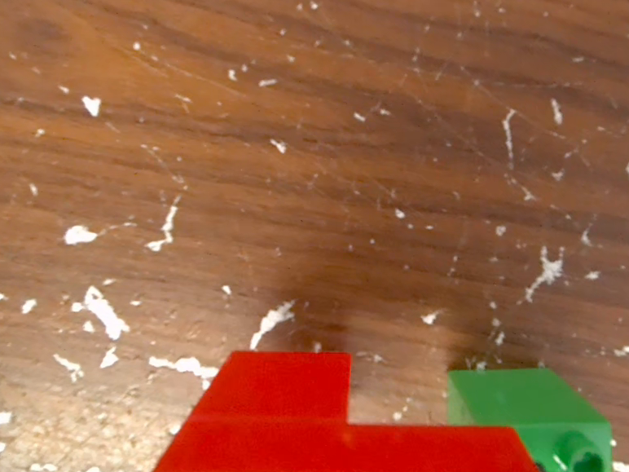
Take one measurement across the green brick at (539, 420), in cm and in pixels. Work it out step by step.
True size ≈ 4.5 cm
Edges: (456, 371), (610, 463)
Apparent size = √((610 - 456)² + (463 - 371)²) = 179 px
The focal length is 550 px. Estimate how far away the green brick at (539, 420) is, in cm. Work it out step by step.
Distance from the camera = focal length × true size / apparent size = 550 × 4.5 / 179 = 13.8 cm
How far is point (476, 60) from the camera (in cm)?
16.4
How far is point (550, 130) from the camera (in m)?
0.165
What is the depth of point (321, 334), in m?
0.167
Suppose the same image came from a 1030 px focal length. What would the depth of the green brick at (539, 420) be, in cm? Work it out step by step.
Distance from the camera = focal length × true size / apparent size = 1030 × 4.5 / 179 = 25.9 cm
